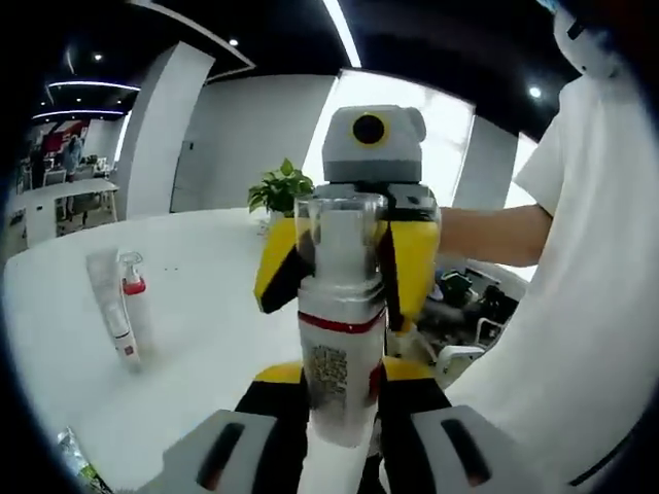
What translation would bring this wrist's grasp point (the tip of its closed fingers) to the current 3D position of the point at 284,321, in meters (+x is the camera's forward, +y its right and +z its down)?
(0.345, -0.121, 0.087)

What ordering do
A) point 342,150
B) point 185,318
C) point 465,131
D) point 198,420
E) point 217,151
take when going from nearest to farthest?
1. point 342,150
2. point 198,420
3. point 185,318
4. point 465,131
5. point 217,151

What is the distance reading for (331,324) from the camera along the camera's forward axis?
76 mm

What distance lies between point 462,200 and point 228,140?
3.124 m

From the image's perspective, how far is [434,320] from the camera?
5.386 ft

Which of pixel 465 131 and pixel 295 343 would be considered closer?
pixel 295 343

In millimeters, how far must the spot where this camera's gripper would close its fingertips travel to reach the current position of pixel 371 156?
138

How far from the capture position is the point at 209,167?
8.343 feet

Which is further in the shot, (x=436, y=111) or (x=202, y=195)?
(x=202, y=195)

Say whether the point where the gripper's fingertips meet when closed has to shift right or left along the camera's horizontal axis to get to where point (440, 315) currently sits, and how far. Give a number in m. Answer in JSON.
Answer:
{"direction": "right", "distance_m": 0.726}

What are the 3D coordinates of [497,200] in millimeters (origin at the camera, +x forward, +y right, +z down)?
(2020, 1884, -722)

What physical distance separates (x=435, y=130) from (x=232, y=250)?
2430mm

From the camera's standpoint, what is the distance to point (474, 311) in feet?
4.633

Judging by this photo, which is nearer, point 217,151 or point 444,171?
point 444,171

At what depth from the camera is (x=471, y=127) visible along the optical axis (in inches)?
73.84

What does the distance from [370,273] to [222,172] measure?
3186 mm

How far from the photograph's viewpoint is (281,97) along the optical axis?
2.153 meters

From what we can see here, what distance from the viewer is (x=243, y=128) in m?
2.331

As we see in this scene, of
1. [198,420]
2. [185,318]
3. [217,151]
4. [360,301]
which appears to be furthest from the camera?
[217,151]

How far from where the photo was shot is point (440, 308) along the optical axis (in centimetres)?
142.0

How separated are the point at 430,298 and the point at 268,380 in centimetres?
160.3

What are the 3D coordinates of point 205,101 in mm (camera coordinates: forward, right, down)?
(2298, -2166, -2578)

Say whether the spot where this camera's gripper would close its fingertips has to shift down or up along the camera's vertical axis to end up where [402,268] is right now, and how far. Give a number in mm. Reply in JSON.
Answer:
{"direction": "up", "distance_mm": 48}

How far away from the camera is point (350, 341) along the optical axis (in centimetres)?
7.7

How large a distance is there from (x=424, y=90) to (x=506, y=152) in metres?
1.249

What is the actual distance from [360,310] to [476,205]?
2.654 metres

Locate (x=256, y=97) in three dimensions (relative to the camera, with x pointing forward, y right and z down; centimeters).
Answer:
(219.3, -112.5, -223.1)
